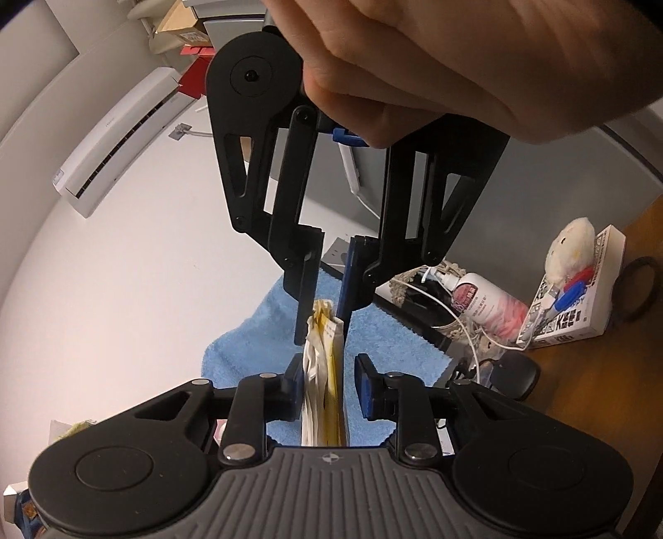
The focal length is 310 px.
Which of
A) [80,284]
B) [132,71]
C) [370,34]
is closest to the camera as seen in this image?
[370,34]

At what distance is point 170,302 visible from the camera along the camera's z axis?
81.4 centimetres

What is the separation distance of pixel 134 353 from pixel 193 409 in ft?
2.995

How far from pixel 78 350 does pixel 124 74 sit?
1.383m

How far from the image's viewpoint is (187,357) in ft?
2.476

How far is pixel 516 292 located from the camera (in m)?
0.526

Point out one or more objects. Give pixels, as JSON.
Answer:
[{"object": "shopping bag", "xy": [319, 373]}]

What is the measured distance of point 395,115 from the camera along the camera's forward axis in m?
0.071

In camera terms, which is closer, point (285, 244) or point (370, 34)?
point (370, 34)

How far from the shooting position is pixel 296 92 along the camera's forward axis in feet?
0.324

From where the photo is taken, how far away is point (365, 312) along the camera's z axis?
595 mm

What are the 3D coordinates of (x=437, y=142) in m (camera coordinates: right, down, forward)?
(0.039, -0.055, 0.101)

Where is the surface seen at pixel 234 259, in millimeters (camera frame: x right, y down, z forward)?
(-273, -82, 827)

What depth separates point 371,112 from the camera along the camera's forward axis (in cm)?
7.1

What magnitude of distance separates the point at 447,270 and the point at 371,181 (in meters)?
0.208

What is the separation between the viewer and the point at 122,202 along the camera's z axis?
1.001 meters

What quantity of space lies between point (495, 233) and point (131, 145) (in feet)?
4.671

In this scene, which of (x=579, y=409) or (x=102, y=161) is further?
(x=102, y=161)
